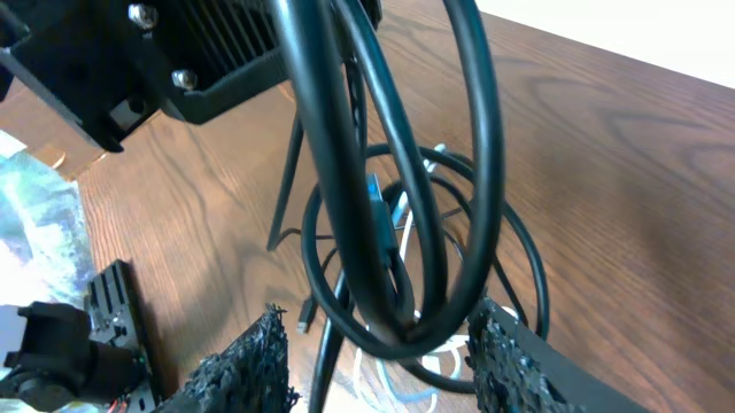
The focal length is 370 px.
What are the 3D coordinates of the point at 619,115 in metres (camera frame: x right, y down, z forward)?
(0.313, -0.110, 0.453)

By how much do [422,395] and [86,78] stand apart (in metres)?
0.362

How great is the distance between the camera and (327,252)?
48.6 cm

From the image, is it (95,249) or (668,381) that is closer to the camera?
(668,381)

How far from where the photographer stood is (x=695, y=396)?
296 mm

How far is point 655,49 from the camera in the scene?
0.463 meters

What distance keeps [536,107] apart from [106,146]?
1.653 feet

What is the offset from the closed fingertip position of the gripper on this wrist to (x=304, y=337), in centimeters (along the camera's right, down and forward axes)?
(-6.9, 12.1, 33.9)

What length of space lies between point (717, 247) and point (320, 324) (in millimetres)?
405

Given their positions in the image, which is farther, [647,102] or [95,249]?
[95,249]

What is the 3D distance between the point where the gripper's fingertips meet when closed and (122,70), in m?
0.124

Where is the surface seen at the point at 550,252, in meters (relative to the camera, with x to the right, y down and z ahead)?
(0.198, 0.051, 0.393)

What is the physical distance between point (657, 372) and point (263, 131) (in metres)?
0.625

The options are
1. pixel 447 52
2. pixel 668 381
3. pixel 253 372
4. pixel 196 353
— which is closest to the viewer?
pixel 253 372

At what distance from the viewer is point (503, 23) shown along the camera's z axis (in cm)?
61.5

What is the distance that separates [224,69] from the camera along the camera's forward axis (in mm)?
128

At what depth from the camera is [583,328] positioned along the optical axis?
345 mm

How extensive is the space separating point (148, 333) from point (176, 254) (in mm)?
121

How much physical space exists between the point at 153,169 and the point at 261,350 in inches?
30.01

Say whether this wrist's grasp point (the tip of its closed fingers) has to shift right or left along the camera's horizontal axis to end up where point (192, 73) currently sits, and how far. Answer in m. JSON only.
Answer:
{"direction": "left", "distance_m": 0.057}

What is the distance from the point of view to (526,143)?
0.475m

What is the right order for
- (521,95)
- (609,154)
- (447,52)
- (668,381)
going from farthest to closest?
1. (447,52)
2. (521,95)
3. (609,154)
4. (668,381)

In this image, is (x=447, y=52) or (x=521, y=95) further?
(x=447, y=52)

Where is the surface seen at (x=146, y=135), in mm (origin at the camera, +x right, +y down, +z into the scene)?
(-473, -149, 805)

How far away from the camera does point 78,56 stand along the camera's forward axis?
4.76 inches

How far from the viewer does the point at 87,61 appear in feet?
0.404

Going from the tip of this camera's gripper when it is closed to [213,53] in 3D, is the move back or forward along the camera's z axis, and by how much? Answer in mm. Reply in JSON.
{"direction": "forward", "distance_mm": 30}
